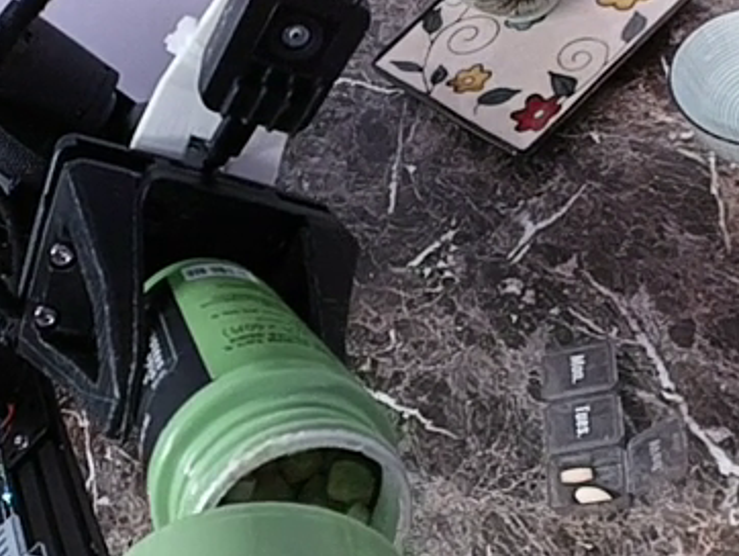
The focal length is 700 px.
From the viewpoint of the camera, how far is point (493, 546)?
0.338 m

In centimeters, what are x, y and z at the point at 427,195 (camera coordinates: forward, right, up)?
(50.1, 4.2, 5.9)

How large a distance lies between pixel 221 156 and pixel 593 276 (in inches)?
10.01

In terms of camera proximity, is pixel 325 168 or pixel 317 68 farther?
pixel 325 168

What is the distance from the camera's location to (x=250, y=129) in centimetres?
21.0

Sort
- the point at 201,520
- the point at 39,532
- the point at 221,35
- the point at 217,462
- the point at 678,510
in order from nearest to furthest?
the point at 201,520, the point at 217,462, the point at 221,35, the point at 678,510, the point at 39,532

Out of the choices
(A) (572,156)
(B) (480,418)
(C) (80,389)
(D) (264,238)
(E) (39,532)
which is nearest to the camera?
(C) (80,389)

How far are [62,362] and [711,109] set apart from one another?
0.364 meters

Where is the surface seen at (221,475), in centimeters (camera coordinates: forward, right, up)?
(10.5, -2.3, -3.1)

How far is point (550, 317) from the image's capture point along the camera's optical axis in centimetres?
39.6

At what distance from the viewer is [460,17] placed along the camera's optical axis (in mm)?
578

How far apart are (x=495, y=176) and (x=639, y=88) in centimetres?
12.2

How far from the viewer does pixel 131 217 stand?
17.9 cm

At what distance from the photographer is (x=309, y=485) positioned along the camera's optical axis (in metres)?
0.116

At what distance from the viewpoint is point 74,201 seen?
0.576 ft

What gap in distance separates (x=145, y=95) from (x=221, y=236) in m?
0.617

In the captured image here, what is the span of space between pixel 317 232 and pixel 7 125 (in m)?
0.133

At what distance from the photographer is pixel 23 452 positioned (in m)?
0.558

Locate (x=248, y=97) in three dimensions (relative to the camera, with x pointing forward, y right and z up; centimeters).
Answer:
(19.2, -3.4, 5.2)

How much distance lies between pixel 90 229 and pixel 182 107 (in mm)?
63

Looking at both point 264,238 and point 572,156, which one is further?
point 572,156

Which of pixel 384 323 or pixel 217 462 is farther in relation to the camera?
pixel 384 323

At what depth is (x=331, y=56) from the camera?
191mm
